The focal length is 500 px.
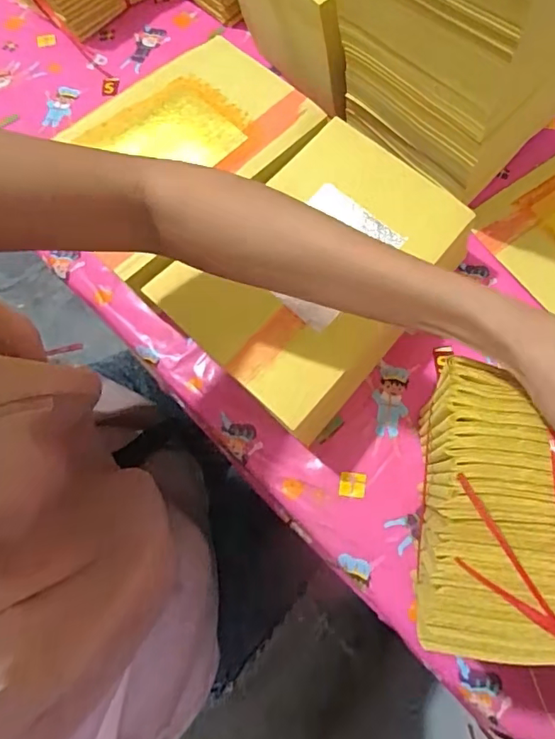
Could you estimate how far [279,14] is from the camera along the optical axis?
0.44 m

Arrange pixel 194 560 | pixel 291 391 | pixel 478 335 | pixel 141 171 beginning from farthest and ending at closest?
1. pixel 194 560
2. pixel 291 391
3. pixel 141 171
4. pixel 478 335

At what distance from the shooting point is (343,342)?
408 mm

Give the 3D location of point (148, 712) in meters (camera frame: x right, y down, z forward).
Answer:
(-0.084, 0.241, 0.490)

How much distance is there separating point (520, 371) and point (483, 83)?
0.21 metres

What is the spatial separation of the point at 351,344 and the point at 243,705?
0.99 meters

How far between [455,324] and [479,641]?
0.15 meters

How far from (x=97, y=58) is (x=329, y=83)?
0.30 metres

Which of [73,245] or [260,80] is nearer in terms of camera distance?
[73,245]

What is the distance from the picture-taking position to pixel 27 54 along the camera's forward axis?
23.83 inches

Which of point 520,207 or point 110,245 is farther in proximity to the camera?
point 520,207

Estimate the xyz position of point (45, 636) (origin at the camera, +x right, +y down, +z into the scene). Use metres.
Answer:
(-0.093, 0.105, 0.280)

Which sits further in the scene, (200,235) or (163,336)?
(163,336)

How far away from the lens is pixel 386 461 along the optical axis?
443 mm

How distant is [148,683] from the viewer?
1.605 ft

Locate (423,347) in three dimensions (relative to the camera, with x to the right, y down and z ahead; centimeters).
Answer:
(13.4, -2.2, 45.0)

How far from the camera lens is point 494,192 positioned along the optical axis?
0.47 metres

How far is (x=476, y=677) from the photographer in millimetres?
402

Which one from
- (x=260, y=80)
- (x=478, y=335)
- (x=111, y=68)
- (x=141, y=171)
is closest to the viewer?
(x=478, y=335)

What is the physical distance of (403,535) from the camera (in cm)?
42.8

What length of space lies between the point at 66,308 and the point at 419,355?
42.7 centimetres

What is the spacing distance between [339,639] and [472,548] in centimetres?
97.1

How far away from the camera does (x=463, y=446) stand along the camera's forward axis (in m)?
0.28
